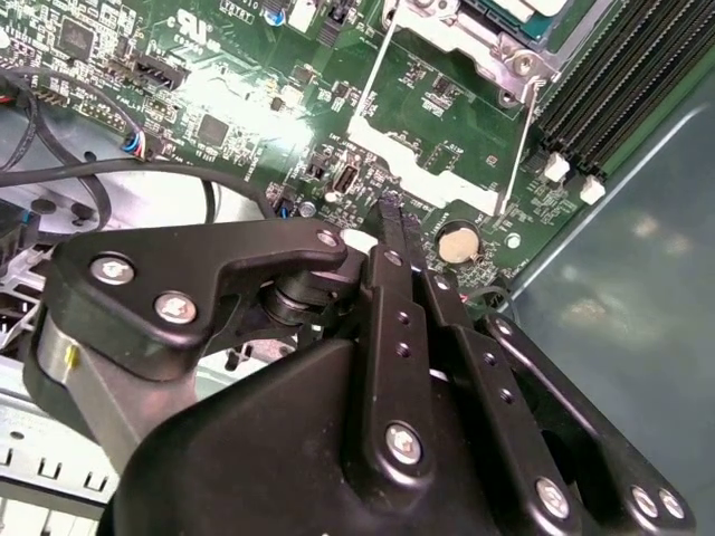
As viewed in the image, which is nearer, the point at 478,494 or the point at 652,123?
the point at 478,494

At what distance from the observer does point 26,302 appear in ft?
0.59

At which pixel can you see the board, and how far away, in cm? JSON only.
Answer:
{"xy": [225, 101], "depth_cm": 18.2}

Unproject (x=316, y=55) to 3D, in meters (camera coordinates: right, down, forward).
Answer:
(-0.015, -0.082, 0.172)

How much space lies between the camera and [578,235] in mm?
206

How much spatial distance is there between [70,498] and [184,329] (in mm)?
181

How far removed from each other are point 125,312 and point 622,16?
0.19m

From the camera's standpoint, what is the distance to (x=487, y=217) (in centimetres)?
21.1

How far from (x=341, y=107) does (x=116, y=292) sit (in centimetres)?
13.8

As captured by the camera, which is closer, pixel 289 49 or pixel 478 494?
pixel 478 494

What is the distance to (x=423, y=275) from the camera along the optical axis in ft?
0.42

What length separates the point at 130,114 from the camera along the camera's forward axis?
185 millimetres

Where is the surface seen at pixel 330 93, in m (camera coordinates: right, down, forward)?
(-0.010, -0.070, 0.180)

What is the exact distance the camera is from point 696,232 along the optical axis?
6.03 inches

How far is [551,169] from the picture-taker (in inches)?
7.02

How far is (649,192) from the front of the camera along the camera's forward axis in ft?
0.59

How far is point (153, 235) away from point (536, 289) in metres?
0.18

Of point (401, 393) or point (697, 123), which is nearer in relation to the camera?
point (401, 393)
